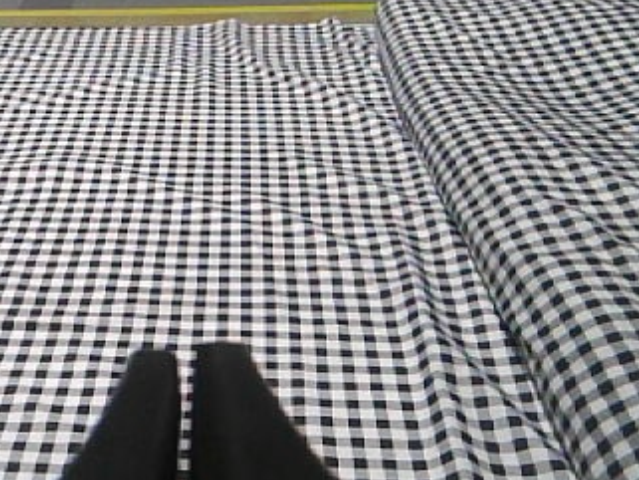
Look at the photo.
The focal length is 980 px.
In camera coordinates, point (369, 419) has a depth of 0.765m.
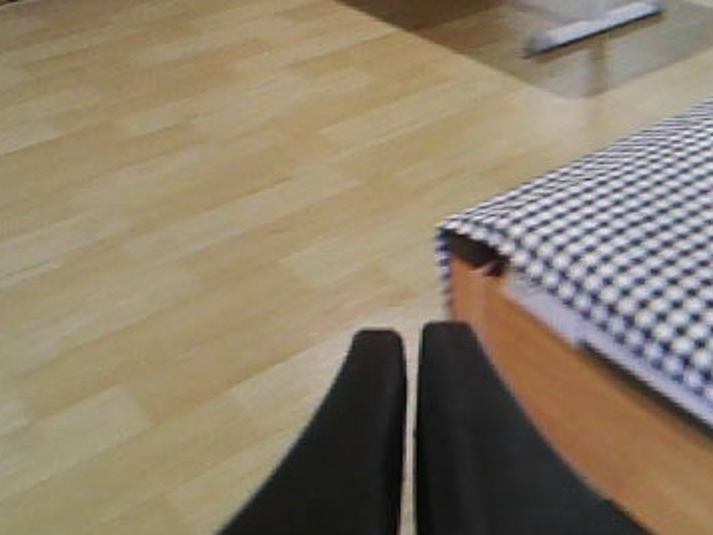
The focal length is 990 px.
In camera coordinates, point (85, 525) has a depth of 1.389m.
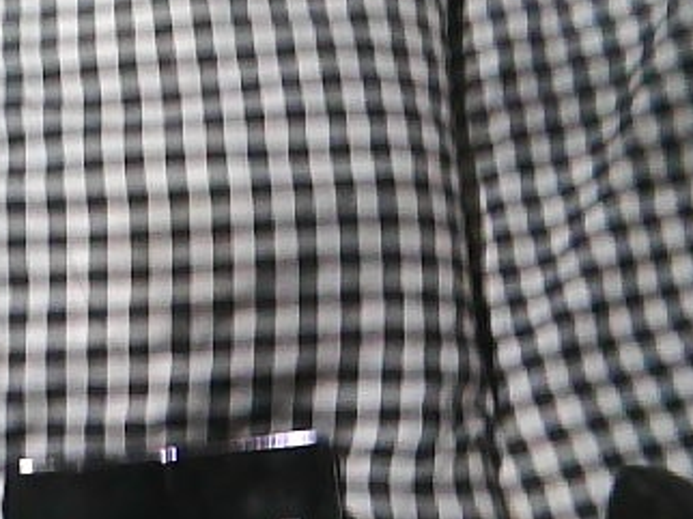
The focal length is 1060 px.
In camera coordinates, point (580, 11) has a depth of 0.674m.
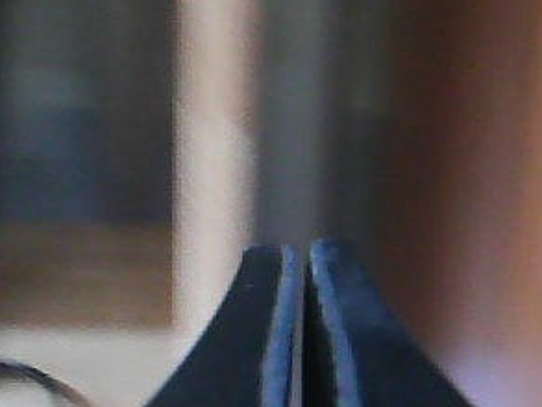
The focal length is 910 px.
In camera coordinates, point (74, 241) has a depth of 0.632m.
